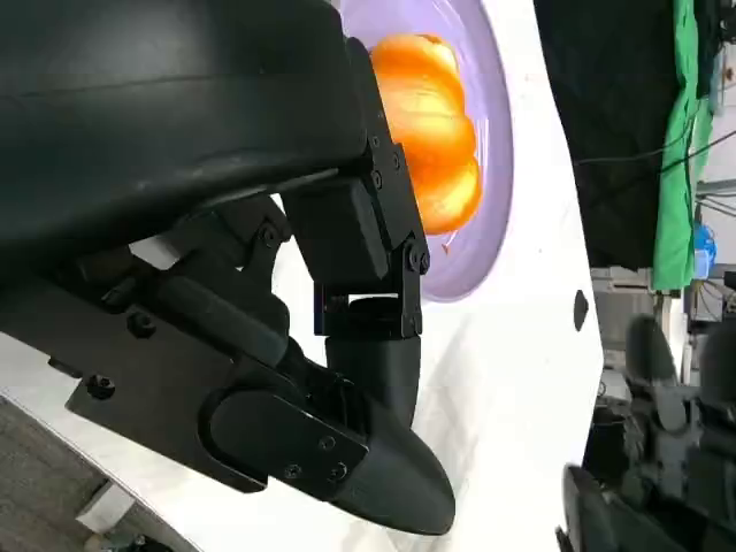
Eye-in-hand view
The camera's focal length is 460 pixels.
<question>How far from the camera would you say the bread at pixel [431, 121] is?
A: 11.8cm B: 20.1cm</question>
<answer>B</answer>
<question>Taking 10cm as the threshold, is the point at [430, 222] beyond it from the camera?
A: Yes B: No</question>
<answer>A</answer>
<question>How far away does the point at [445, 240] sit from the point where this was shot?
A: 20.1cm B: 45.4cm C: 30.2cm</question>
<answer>C</answer>
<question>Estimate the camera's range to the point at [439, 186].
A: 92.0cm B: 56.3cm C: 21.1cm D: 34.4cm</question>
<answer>C</answer>
